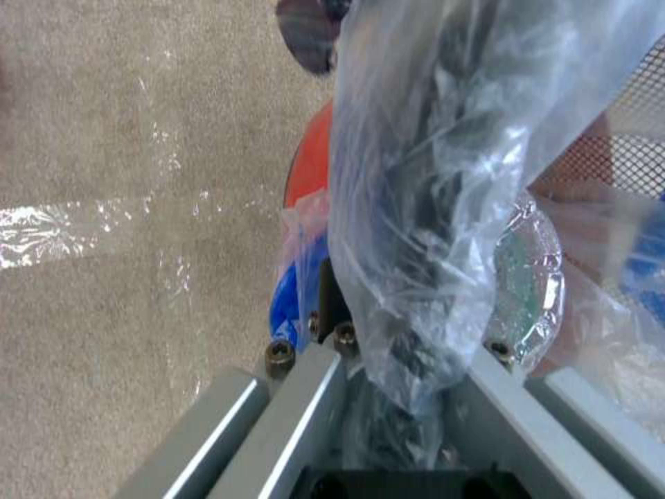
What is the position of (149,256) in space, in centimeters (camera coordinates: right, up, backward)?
(-19.3, -0.6, -35.4)

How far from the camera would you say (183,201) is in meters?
0.366

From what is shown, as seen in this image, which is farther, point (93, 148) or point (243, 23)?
point (243, 23)

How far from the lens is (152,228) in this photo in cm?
35.4

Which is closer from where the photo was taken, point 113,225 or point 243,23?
point 113,225

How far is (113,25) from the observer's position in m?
0.337

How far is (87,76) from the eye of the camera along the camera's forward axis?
0.330m

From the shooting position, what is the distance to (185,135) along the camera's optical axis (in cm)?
36.5

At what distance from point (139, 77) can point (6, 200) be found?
0.483 ft

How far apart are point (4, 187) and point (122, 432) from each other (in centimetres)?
20.7

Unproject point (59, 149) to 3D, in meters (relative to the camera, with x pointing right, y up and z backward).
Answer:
(-0.262, 0.072, -0.322)

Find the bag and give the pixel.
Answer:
[416, 208]

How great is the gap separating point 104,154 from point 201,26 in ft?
0.477

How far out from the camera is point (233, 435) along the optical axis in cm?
7.2

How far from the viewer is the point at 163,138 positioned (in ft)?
1.171

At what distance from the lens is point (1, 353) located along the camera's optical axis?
30.7cm

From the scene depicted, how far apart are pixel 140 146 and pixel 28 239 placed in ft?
0.391

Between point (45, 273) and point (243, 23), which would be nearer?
point (45, 273)

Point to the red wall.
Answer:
[312,159]
